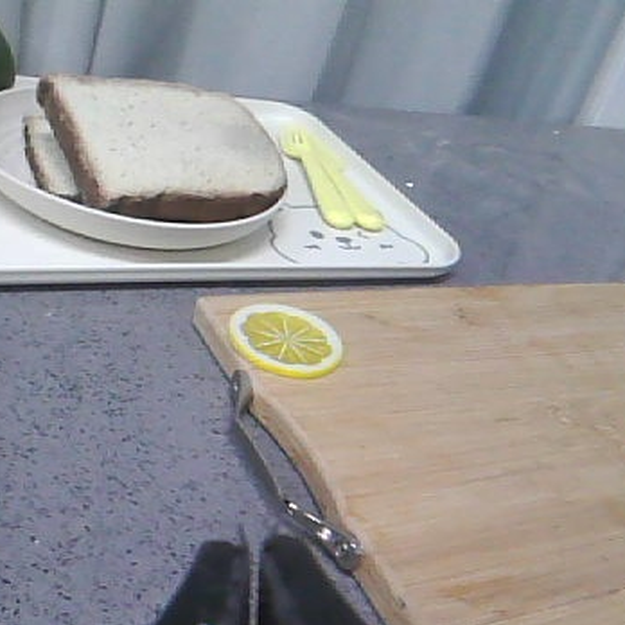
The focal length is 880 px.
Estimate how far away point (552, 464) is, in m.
0.402
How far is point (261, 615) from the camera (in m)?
0.109
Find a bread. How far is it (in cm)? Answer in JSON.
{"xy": [164, 151], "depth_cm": 50.7}
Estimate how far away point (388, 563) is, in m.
0.325
